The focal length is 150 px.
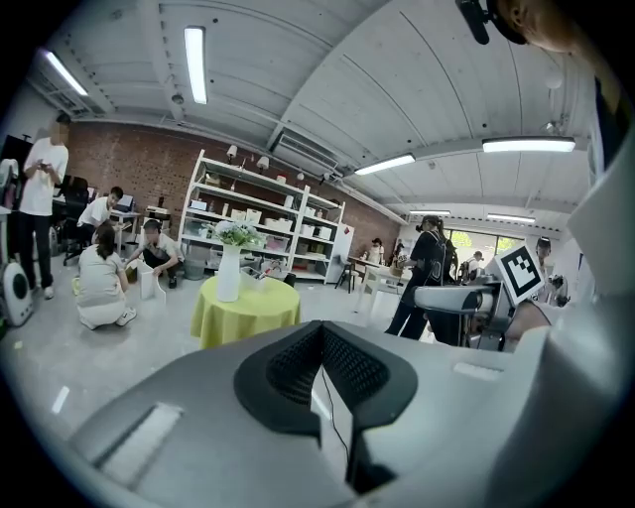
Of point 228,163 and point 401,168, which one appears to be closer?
point 228,163

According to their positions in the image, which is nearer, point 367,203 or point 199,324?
point 199,324

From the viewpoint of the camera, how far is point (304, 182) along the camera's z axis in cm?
336.7

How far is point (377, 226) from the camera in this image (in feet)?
16.57

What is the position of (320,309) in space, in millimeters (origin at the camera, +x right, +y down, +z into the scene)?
(27, 887, 2152)

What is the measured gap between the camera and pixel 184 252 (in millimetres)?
2243

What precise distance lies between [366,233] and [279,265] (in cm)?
329.6

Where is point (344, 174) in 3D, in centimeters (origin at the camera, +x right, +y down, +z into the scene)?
(63.4, -189.2, 344.1)

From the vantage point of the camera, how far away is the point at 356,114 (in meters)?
1.65

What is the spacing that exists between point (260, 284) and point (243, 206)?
8.464 feet

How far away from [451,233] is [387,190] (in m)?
2.96

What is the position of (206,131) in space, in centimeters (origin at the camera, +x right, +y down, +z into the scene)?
(-219.8, -233.1, 203.1)

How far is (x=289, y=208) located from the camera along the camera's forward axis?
2.71 metres

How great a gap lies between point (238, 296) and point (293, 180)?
3.20 m

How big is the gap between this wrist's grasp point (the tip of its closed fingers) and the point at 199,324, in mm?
764

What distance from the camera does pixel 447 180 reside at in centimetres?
238.1

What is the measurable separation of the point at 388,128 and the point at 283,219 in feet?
7.65

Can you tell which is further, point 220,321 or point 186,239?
point 186,239

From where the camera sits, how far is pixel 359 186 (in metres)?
4.15

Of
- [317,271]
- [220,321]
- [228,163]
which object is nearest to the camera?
[220,321]

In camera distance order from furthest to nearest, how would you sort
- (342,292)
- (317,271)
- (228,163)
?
1. (317,271)
2. (342,292)
3. (228,163)

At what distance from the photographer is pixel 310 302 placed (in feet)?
7.59

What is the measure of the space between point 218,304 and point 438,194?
463.7cm

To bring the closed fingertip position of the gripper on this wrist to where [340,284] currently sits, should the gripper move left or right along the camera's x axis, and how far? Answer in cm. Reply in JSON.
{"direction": "right", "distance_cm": 53.8}

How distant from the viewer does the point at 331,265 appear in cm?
346.4

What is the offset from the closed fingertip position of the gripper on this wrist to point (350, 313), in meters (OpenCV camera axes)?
(0.492, 0.946, 2.127)

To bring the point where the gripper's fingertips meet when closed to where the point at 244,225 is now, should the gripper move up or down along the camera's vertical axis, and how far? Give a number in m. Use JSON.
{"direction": "up", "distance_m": 0.145}
